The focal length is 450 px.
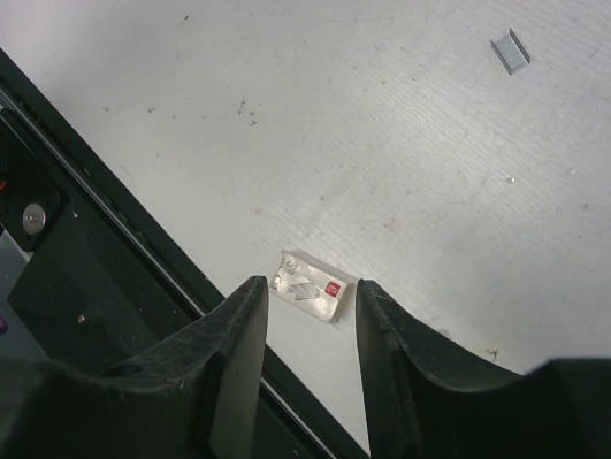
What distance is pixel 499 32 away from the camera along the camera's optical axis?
10.83 inches

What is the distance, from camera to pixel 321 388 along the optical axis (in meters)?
0.311

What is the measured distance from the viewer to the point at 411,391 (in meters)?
0.066

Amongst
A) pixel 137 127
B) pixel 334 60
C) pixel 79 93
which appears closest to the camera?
pixel 334 60

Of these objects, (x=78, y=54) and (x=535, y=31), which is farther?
(x=78, y=54)

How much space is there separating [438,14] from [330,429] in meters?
0.287

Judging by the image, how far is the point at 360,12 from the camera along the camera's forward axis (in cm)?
31.3

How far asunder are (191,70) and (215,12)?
1.97 inches

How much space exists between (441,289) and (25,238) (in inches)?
14.71

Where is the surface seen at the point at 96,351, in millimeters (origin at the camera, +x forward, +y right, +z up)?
(393, -180, -105)

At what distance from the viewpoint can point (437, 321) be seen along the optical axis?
0.925 ft

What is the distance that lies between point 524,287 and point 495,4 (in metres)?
0.176

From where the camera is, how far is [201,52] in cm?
36.6

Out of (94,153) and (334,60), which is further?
(94,153)

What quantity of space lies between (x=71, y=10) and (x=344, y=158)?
315 millimetres

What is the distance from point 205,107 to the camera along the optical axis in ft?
1.187

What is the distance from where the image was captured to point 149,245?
0.382 metres

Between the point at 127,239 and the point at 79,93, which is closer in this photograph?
the point at 127,239

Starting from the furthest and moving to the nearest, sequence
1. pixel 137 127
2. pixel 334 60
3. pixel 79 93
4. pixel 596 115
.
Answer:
pixel 79 93, pixel 137 127, pixel 334 60, pixel 596 115

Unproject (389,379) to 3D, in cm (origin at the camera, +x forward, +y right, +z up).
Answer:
(8.2, 1.5, -2.7)

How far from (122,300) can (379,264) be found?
0.224 meters

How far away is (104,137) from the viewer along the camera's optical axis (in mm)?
405

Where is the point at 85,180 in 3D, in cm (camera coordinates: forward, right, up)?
(41.6, -19.9, 4.5)
